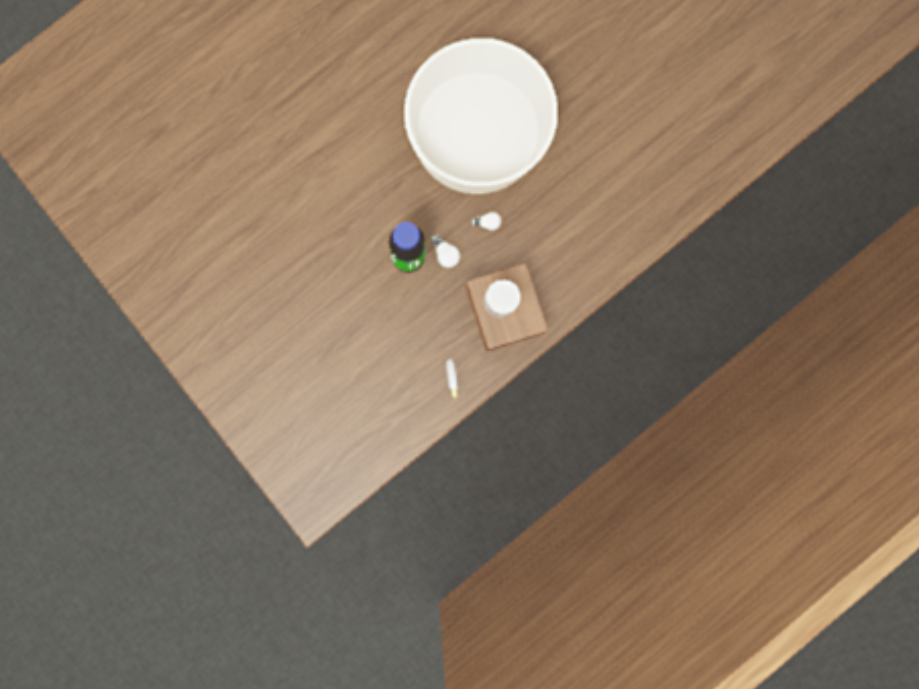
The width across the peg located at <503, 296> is 3.9 cm.
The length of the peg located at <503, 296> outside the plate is 5.3 cm.
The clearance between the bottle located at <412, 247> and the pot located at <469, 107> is 7.4 cm.
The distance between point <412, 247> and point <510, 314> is 16.2 cm.
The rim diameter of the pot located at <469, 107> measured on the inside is 18.0 cm.
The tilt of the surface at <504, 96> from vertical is 90 deg.
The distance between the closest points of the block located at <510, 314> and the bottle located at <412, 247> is 6.3 cm.
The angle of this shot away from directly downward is 5 deg.
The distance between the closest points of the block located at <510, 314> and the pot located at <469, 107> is 10.2 cm.
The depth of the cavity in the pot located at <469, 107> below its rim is 7.5 cm.
